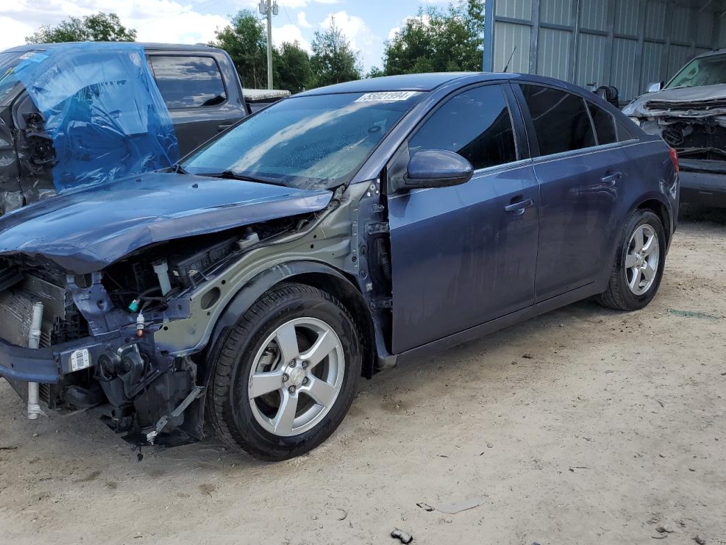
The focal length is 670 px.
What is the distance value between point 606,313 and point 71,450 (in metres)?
3.72

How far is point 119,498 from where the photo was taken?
2748mm

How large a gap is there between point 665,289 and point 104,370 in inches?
184

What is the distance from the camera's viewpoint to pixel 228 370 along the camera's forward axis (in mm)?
2677

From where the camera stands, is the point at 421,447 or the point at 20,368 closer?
the point at 20,368

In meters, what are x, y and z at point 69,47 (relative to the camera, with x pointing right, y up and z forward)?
(-2.84, 2.18, 6.35)

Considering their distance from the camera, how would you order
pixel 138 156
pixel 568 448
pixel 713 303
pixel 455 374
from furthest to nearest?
1. pixel 138 156
2. pixel 713 303
3. pixel 455 374
4. pixel 568 448

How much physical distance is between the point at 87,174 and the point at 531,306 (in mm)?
4356

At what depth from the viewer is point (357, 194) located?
3.12 m

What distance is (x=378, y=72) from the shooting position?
172ft

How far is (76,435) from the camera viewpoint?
3.28 metres

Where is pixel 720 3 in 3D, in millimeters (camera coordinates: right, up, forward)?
(10471, 7883, 19875)

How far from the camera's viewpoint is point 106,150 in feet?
20.6

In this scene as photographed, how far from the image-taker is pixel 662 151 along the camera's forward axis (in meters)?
4.95

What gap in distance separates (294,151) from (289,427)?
146 cm

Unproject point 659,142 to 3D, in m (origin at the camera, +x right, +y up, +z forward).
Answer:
(2.18, 0.96, 4.99)

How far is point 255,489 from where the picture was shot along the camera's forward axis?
2.80 metres

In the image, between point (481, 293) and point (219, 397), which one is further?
point (481, 293)

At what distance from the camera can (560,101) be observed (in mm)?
4267

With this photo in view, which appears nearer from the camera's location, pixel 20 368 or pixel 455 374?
pixel 20 368

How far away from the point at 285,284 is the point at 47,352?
3.22ft

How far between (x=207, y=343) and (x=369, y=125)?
147 centimetres

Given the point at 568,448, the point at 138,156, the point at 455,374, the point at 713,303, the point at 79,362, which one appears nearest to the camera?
the point at 79,362
